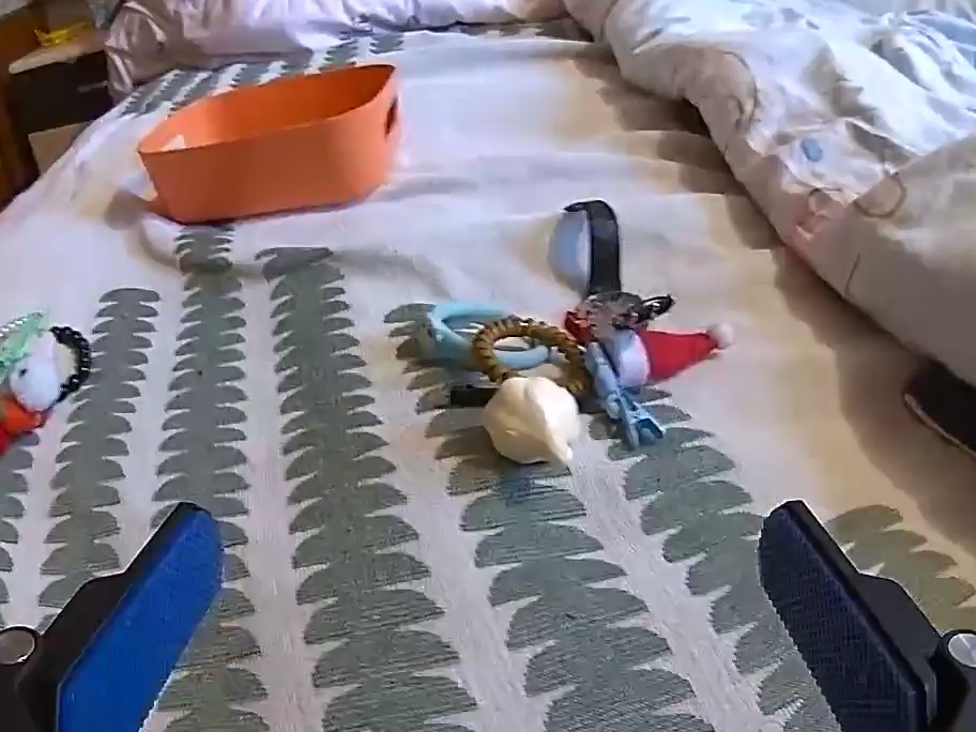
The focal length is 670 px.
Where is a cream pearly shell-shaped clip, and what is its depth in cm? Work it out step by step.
Location: (528, 415)
Opposite edges: (484, 415), (578, 425)
Size in the image = √((578 − 484)² + (425 − 415)²) = 95 px
Physical size ≈ 3.5 cm
Depth = focal length × physical size ÷ size in the image = 670 × 3.5 ÷ 95 = 24.7 cm
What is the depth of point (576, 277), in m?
0.378
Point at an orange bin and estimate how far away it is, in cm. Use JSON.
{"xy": [301, 140], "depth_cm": 41.9}
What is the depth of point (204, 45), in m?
0.831
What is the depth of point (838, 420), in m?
0.279
